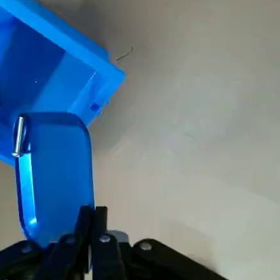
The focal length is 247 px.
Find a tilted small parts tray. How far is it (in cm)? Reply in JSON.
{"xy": [58, 167], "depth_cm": 15.4}
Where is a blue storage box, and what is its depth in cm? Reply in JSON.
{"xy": [41, 59], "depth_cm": 25.4}
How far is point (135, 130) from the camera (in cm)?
29.2
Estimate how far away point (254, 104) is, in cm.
26.9
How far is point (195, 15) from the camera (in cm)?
22.6
